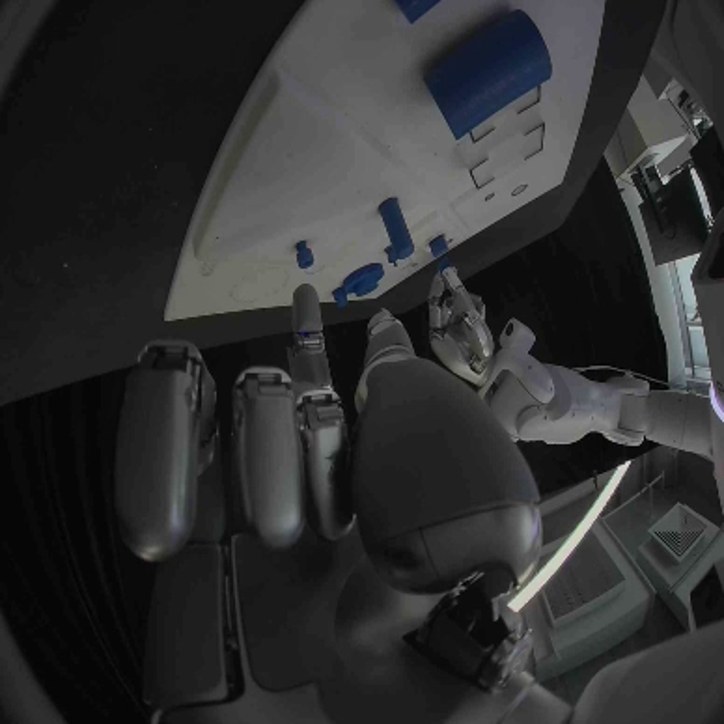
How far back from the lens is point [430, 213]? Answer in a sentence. The range from the camera to point [430, 213] is 0.25 meters.
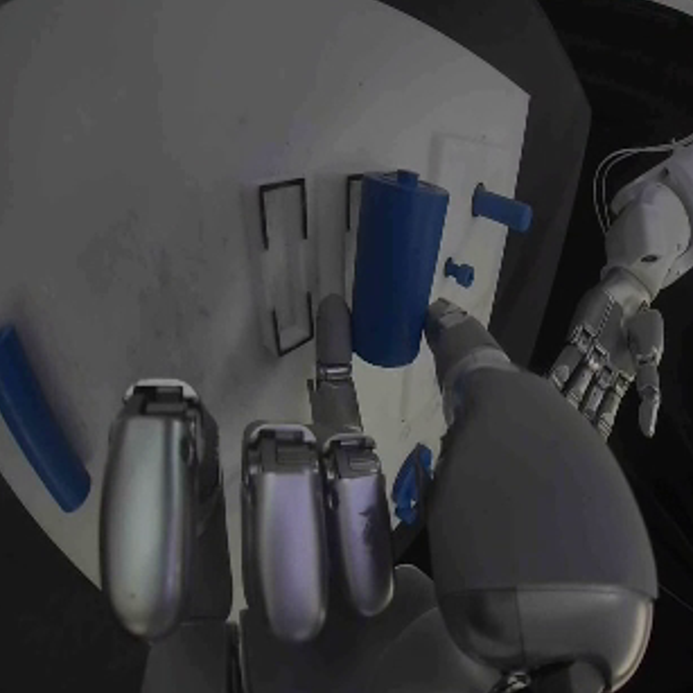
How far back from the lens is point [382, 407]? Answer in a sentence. The range from the camera to point [382, 407] is 0.22 meters.
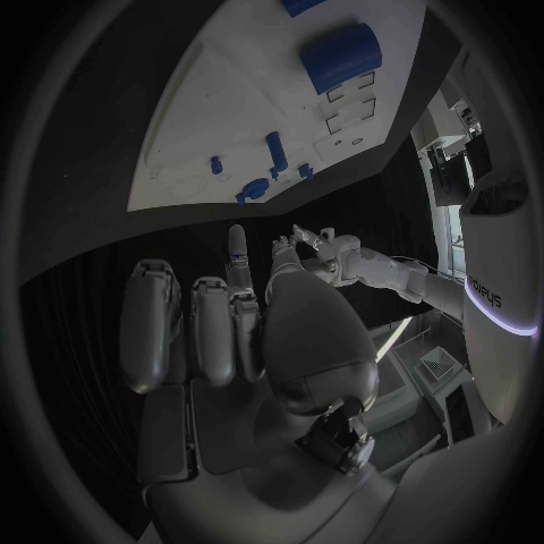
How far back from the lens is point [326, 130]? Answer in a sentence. The range from the camera to point [326, 130] is 0.19 meters.
